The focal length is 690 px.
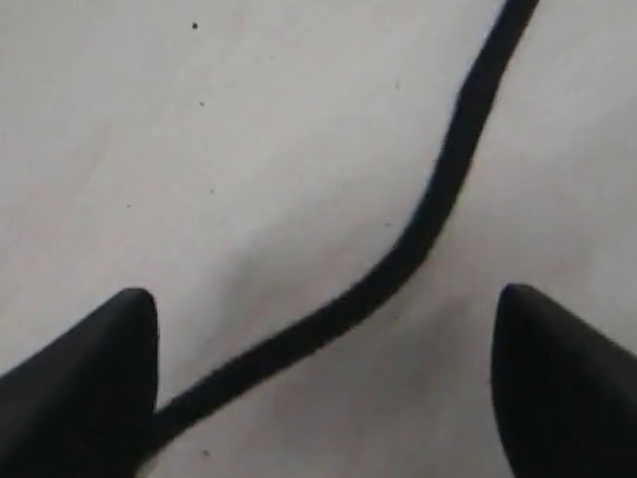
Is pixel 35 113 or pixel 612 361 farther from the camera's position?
pixel 35 113

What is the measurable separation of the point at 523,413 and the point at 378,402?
0.059 m

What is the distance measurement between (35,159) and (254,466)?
9.4 cm

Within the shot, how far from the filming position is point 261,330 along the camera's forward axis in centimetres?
16.7

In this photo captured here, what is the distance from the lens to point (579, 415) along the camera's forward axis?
0.089 m

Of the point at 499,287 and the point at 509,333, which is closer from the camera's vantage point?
the point at 509,333

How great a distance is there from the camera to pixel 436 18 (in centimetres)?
16.4

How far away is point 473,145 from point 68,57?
106mm

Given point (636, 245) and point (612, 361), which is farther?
point (636, 245)

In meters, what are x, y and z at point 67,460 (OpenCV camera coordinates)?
(-0.029, 0.025, 0.082)

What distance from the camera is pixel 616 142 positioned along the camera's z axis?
0.518ft

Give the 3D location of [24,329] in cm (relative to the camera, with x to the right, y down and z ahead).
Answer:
(-7.4, 2.3, 17.5)

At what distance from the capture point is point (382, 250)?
0.164 meters

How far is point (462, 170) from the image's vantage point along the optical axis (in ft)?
0.530

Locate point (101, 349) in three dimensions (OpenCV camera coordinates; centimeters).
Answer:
(-2.9, 1.5, 9.3)

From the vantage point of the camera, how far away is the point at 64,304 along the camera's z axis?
17.4cm

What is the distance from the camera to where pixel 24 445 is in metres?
0.070

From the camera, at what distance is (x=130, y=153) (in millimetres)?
173

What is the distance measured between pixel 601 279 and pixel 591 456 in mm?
80

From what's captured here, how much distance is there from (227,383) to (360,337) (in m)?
0.034

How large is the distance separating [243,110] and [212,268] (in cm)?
4.0
